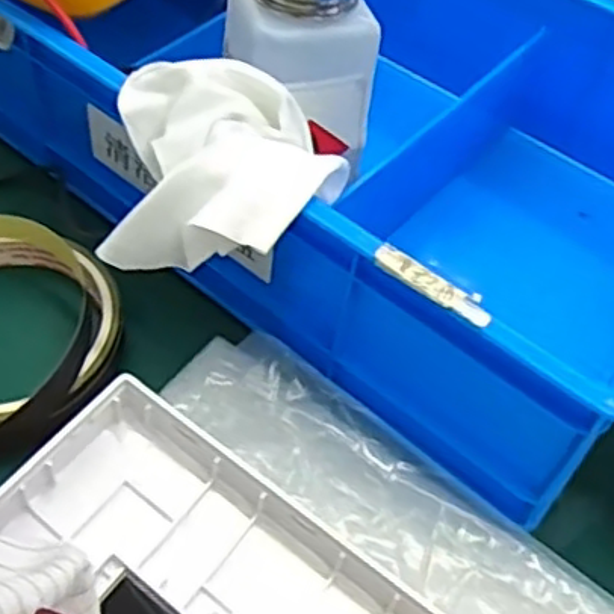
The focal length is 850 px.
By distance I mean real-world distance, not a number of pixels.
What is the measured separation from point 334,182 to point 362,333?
2.15 inches

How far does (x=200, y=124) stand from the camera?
277 mm

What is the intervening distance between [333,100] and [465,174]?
0.375 feet

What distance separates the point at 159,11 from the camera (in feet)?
1.156

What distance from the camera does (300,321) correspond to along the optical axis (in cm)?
31.9

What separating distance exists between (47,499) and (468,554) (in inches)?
5.40

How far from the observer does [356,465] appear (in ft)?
0.965

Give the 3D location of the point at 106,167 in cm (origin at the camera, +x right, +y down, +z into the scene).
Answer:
(-8.5, -6.0, 35.1)

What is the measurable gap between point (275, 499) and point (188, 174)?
0.108 m

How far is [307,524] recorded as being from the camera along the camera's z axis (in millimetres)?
274

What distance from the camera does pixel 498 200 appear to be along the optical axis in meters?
0.403

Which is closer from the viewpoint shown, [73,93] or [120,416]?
[120,416]

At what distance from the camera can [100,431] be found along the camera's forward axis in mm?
294

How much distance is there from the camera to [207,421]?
12.00 inches

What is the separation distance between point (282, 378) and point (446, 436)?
0.060 metres

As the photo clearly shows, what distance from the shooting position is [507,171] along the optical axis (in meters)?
0.409

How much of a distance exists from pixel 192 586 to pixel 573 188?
10.15 inches

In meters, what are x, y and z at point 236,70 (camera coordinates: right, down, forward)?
(-0.024, -0.081, 0.282)

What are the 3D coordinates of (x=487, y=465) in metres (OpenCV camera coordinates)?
(0.060, 0.052, 0.298)
